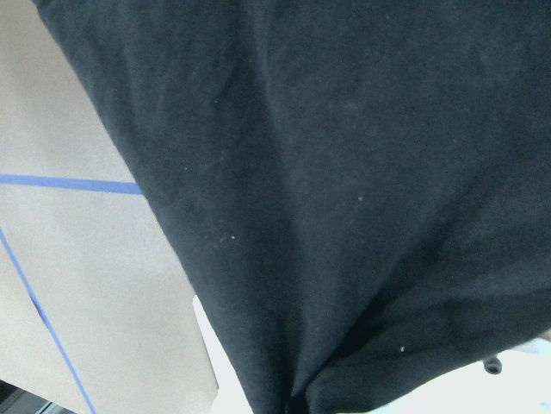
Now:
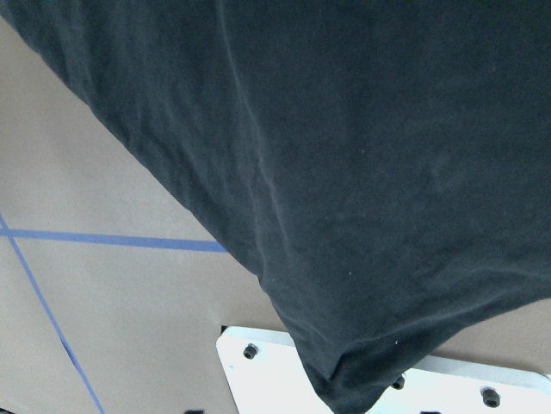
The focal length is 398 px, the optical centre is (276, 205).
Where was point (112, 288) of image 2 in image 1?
[82, 239]
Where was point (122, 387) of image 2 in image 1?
[94, 347]
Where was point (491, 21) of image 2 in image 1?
out of view
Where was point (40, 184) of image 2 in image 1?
[3, 119]
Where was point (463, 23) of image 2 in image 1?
out of view
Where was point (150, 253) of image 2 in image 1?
[123, 200]
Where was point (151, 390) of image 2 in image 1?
[124, 350]
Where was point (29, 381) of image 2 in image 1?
out of view
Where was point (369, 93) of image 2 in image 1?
out of view
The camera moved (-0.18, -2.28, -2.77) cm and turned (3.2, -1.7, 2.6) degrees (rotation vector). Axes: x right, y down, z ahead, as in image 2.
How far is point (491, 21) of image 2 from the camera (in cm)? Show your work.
In image 1: out of view, so can't triangulate
Depth ≈ 17.8 cm
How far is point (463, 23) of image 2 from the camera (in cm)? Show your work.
In image 1: out of view, so can't triangulate
Depth ≈ 18.3 cm
